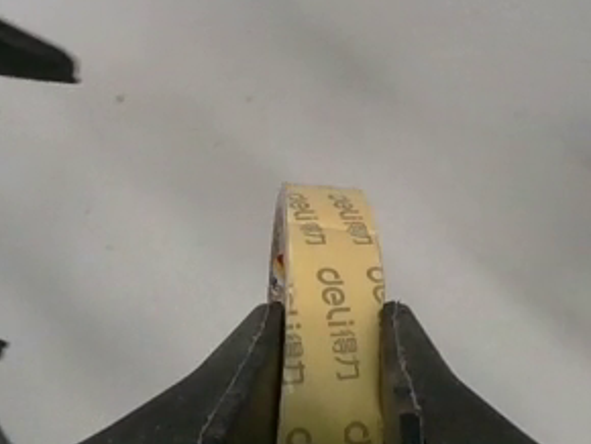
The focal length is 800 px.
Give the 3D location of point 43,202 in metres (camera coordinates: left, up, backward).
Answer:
(0.172, 0.013, -0.565)

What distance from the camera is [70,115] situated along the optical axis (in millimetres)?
577

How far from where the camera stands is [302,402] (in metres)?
0.135

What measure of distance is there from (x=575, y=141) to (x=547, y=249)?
0.189 ft

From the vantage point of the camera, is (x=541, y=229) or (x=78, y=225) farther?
(x=78, y=225)

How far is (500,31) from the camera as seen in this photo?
432 mm

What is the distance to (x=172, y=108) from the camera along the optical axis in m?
0.532

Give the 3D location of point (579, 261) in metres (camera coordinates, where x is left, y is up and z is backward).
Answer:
(-0.138, -0.019, -0.377)

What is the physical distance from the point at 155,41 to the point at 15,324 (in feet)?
0.697

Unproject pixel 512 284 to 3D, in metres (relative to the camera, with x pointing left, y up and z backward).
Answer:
(-0.108, -0.031, -0.390)

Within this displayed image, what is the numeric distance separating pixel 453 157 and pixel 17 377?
12.47 inches

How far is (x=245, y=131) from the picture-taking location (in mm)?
498

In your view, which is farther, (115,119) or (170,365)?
(115,119)

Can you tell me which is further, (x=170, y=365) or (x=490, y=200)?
(x=170, y=365)

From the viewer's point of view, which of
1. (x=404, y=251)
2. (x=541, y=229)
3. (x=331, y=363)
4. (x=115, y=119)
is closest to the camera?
(x=331, y=363)

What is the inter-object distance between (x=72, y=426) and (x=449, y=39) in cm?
32.3

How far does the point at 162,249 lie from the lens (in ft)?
1.655

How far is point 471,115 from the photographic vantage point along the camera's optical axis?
1.399 ft

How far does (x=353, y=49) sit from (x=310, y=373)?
0.364 meters

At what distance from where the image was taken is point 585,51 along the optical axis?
0.405 meters

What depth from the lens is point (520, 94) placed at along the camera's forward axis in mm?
416

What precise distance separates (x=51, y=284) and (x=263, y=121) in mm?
181

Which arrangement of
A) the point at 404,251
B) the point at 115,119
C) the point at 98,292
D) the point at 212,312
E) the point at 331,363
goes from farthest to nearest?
the point at 115,119, the point at 98,292, the point at 212,312, the point at 404,251, the point at 331,363
